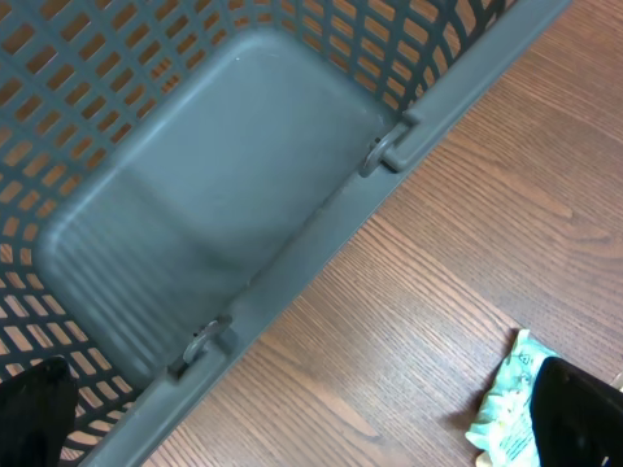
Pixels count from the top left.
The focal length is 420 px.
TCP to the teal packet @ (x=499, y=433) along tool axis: 16.6 centimetres
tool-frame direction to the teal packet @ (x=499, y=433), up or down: down
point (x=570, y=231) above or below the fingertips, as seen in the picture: above
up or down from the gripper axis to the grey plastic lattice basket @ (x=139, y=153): down
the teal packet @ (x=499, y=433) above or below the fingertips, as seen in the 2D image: below
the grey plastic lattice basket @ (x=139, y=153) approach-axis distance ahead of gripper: 37.0 centimetres
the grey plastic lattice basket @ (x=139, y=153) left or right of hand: left
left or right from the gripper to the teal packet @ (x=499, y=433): right
